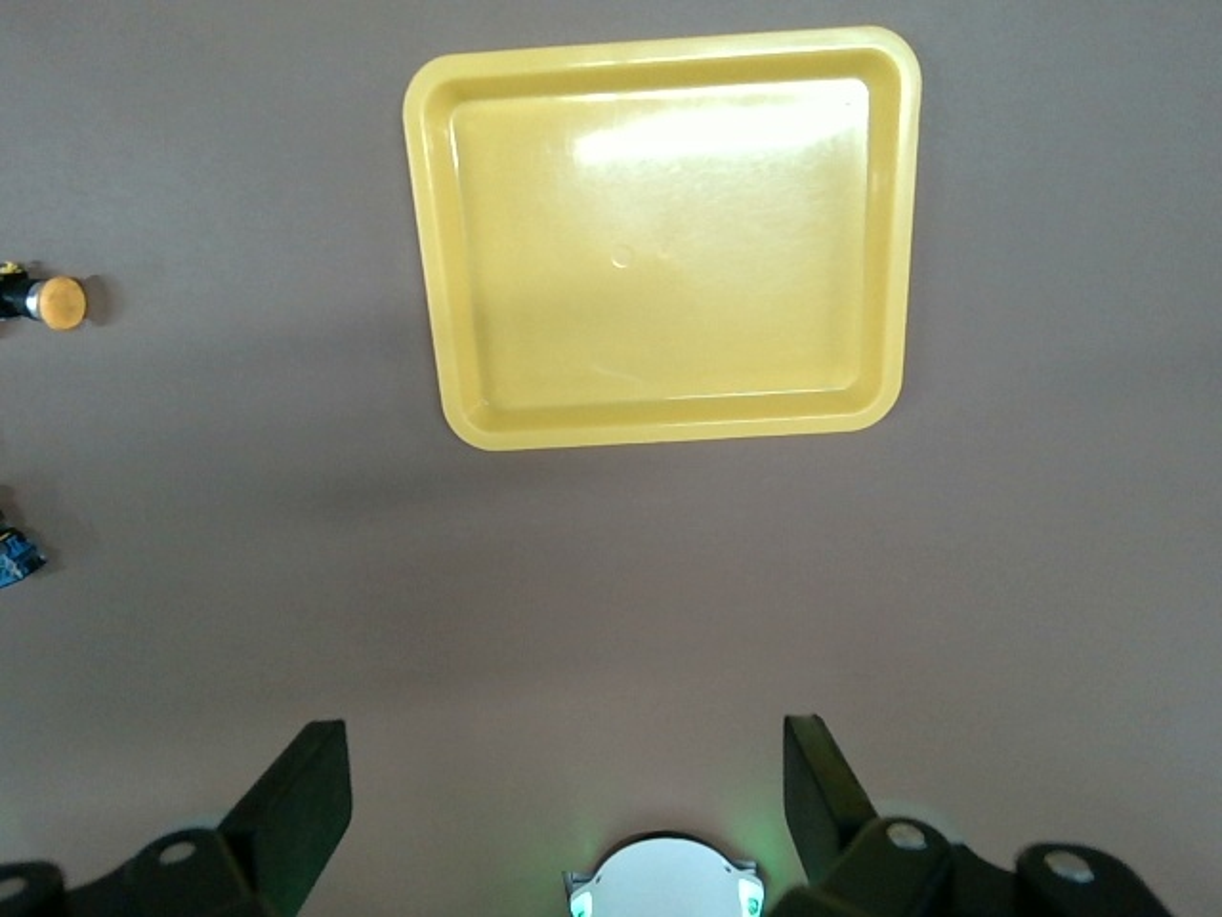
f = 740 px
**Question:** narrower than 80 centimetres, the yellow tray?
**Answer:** yes

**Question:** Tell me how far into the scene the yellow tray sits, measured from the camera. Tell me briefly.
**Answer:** In this image, the depth of the yellow tray is roughly 52.0 centimetres.

